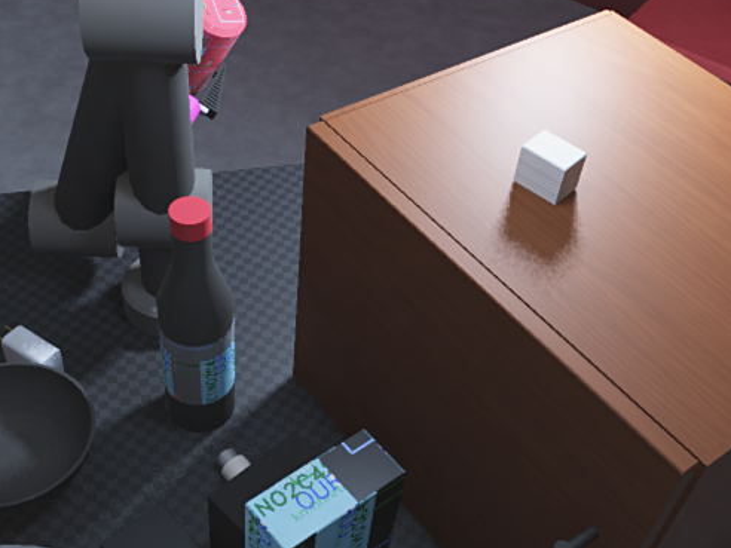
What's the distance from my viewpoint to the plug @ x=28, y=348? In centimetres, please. 84.1 centimetres.
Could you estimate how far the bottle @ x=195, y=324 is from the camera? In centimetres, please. 74.1 centimetres.
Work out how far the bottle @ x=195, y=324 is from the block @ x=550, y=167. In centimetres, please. 29.2 centimetres.
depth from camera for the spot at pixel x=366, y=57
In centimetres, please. 269.8 centimetres.
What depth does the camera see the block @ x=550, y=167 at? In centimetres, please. 63.9 centimetres.
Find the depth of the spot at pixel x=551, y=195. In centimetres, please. 65.0 centimetres.
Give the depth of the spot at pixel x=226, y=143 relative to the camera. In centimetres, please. 237.7 centimetres.
